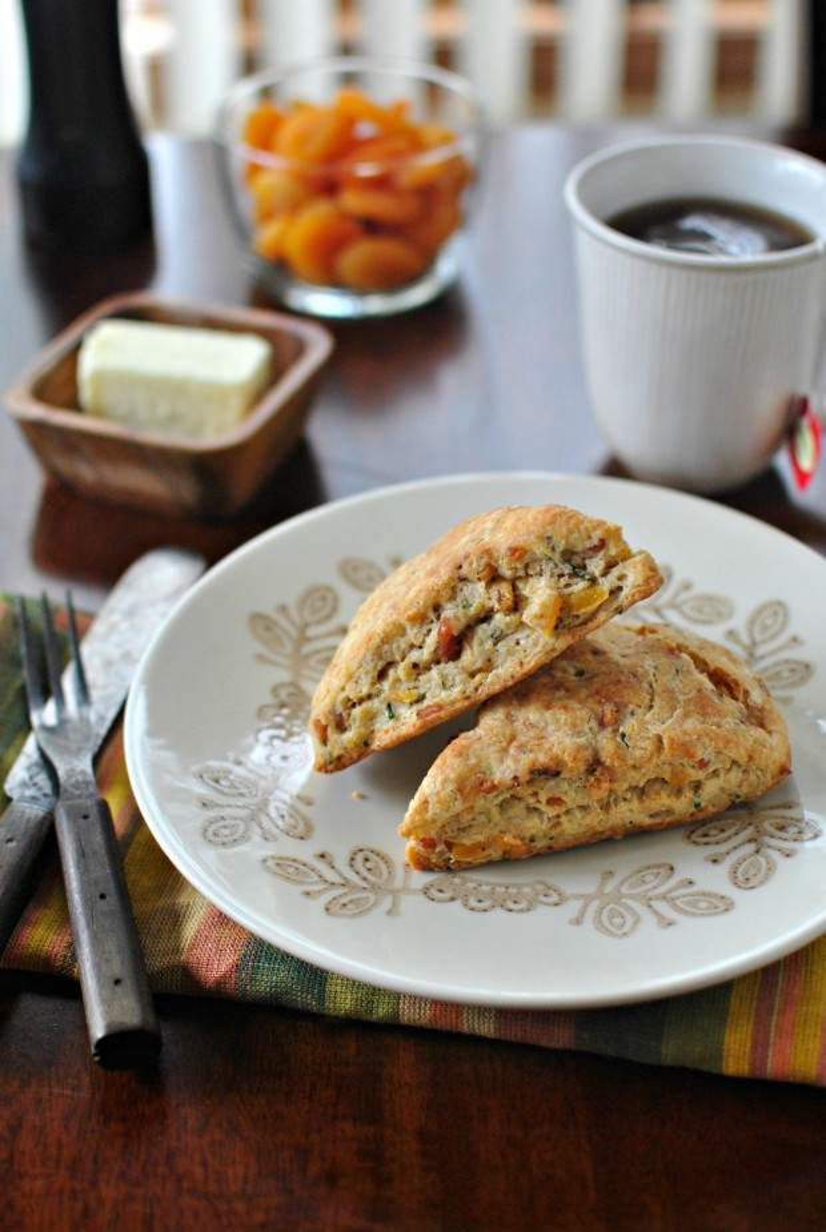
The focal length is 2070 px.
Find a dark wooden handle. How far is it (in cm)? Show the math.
Position in the image: (105, 938)
Endpoints: (79, 802), (129, 1066)
Apparent span = sqrt((129 - 79)^2 + (1066 - 802)^2) = 269 px
Physical span ≈ 6.8 cm
Depth = focal length * physical span / apparent span = 2070 * 6.8 / 269 = 52.3 cm
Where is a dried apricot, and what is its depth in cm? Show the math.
Position in the image: (379, 263)
Endpoints: (336, 267), (426, 259)
Apparent span = sqrt((426 - 336)^2 + (267 - 259)^2) = 90 px
Physical span ≈ 3.5 cm
Depth = focal length * physical span / apparent span = 2070 * 3.5 / 90 = 80.5 cm
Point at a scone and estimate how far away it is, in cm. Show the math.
Position in the image: (600, 751)
Endpoints: (400, 829), (768, 693)
Apparent span = sqrt((768 - 400)^2 + (829 - 693)^2) = 392 px
Physical span ≈ 10.2 cm
Depth = focal length * physical span / apparent span = 2070 * 10.2 / 392 = 53.9 cm
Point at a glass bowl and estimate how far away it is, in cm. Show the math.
Position in the image: (351, 181)
Endpoints: (271, 72), (436, 293)
Apparent span = sqrt((436 - 271)^2 + (293 - 72)^2) = 276 px
Physical span ≈ 10.6 cm
Depth = focal length * physical span / apparent span = 2070 * 10.6 / 276 = 79.5 cm
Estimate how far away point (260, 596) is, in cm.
62.2
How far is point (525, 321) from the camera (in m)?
0.82
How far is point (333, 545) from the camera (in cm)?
63.9
